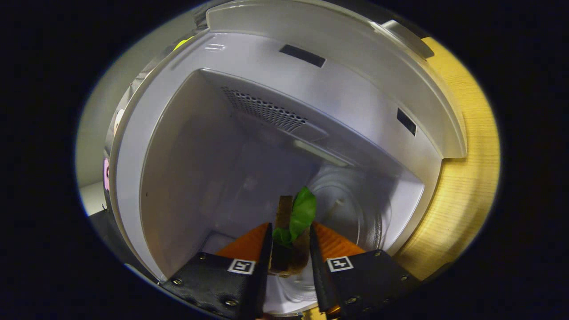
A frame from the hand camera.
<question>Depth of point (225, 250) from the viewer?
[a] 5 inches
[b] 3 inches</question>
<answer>b</answer>
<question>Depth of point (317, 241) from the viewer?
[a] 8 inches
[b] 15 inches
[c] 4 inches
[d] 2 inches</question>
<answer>c</answer>
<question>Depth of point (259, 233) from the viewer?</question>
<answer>4 inches</answer>
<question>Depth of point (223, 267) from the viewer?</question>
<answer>2 inches</answer>
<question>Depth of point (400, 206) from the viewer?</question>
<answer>3 inches</answer>
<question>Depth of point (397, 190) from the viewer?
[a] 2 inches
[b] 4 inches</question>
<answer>b</answer>
